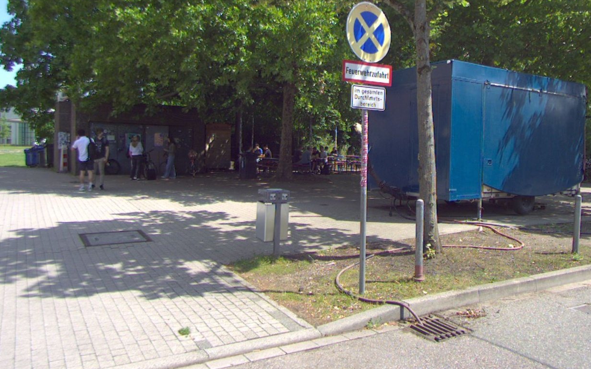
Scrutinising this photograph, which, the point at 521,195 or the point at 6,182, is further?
the point at 6,182

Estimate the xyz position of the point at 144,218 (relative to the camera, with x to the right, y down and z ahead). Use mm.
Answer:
(-2703, 582, 8641)

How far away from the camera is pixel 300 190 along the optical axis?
13475mm

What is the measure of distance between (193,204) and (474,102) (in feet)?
19.9

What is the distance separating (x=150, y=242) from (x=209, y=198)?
4.05 meters

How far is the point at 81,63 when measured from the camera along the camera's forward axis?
19094 millimetres

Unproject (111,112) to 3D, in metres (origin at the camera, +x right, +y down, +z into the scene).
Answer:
(-6.97, -2.64, 18.16)

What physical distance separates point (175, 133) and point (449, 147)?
643 inches

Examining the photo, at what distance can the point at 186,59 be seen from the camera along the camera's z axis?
11807mm

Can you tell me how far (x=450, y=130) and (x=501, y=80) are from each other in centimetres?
189

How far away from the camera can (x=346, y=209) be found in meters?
10.0

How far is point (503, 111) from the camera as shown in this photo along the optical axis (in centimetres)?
961

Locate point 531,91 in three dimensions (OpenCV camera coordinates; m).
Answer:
(5.13, -1.93, 10.05)

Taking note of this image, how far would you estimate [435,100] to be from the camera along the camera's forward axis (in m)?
9.01

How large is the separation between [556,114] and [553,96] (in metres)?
0.39

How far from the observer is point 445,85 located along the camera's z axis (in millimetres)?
8798

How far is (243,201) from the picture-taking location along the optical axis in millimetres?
10461

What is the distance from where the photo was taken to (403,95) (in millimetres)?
9769

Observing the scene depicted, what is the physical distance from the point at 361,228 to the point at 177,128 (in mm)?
16400

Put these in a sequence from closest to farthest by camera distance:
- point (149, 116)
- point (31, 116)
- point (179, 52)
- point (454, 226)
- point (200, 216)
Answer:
point (454, 226) < point (200, 216) < point (179, 52) < point (149, 116) < point (31, 116)

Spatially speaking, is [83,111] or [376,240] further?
[83,111]

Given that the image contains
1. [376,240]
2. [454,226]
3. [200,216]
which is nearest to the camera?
[376,240]

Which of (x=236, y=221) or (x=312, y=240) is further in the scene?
(x=236, y=221)
